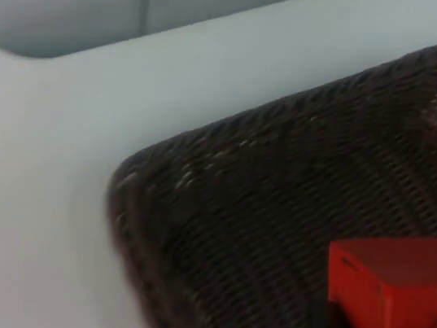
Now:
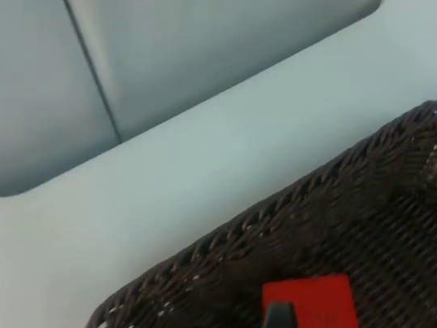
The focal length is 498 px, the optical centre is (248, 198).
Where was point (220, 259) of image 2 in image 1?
[243, 142]
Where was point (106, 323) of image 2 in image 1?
[136, 173]
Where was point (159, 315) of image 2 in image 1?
[176, 185]
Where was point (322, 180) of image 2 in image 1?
[348, 88]
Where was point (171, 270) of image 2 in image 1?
[200, 139]
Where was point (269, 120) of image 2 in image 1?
[288, 43]
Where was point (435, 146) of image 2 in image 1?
out of view
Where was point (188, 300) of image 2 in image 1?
[204, 178]
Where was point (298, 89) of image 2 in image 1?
[317, 21]
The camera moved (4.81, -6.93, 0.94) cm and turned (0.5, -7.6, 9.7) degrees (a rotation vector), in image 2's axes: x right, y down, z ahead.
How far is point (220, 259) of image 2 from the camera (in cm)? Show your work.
Match in image 1: (243, 142)
Lens distortion: small
With the camera's turn undone = (243, 142) rotated by (-0.5, 7.6, -9.7) degrees = (300, 142)
Disparity in y = 142 - 259 = -117 px
Pixels from centre = 142 - 198 = -56 px
Depth = (focal length · move down - pixels from centre · move ahead) / disparity = (498 · (-6.93) - (-56) · 0.94) / (-117) = (-3451.14 - (-52.64)) / (-117) = -3398.5 / (-117) = 29.0 cm
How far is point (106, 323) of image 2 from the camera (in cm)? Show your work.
Match in image 1: (136, 173)
Lens distortion: small
With the camera's turn undone = (136, 173) rotated by (-0.5, 7.6, -9.7) degrees = (201, 191)
Disparity in y = 191 - 323 = -132 px
Pixels from centre = 191 - 198 = -7 px
Depth = (focal length · move down - pixels from centre · move ahead) / disparity = (498 · (-6.93) - (-7) · 0.94) / (-132) = (-3451.14 - (-6.58)) / (-132) = -3444.56 / (-132) = 26.1 cm
